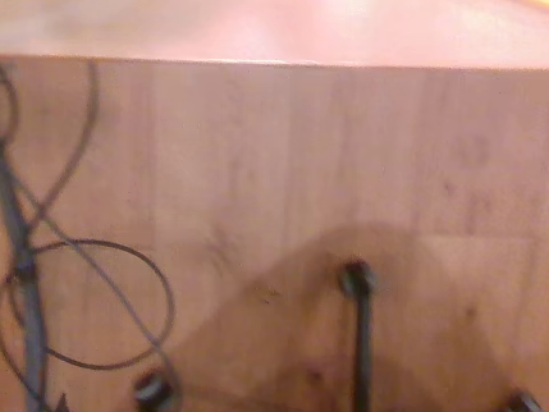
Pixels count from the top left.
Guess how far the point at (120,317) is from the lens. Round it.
The point at (120,317) sits about 110cm away.

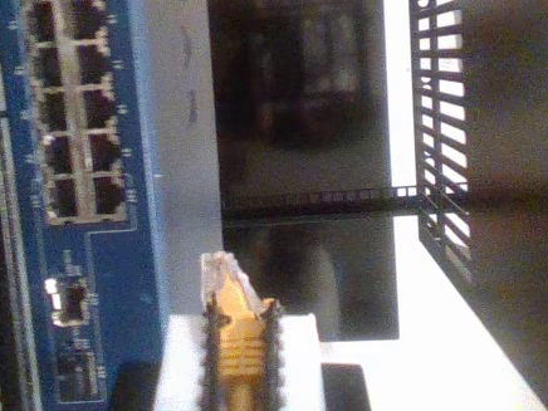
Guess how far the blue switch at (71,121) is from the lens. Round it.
The blue switch at (71,121) sits about 24cm away.

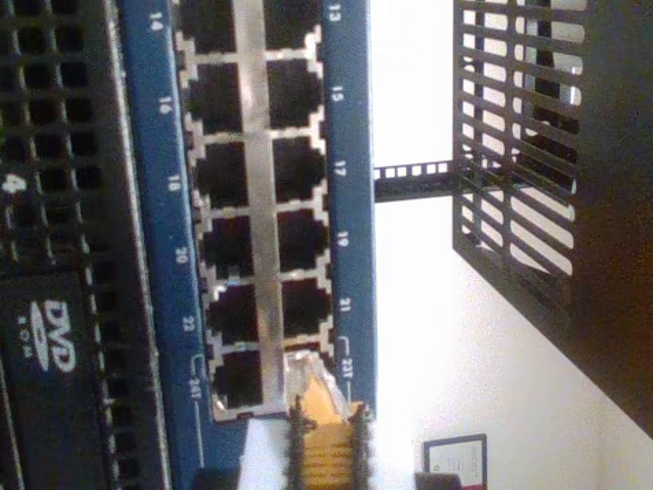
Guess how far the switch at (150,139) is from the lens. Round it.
The switch at (150,139) sits about 15cm away.

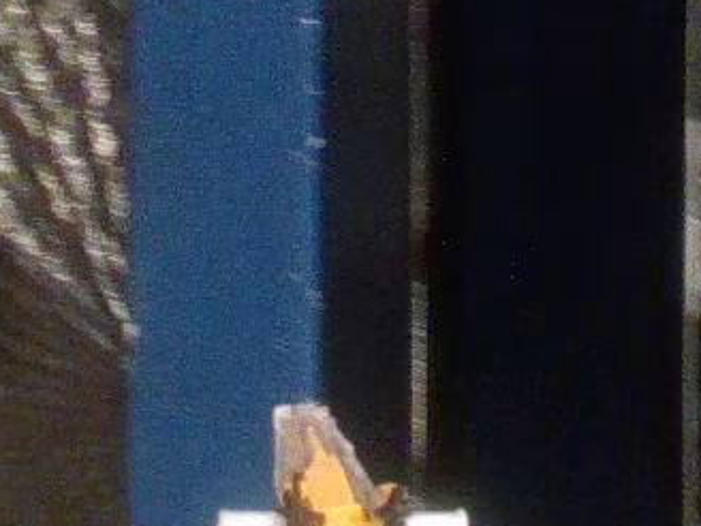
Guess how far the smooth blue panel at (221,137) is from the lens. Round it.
The smooth blue panel at (221,137) sits about 31cm away.

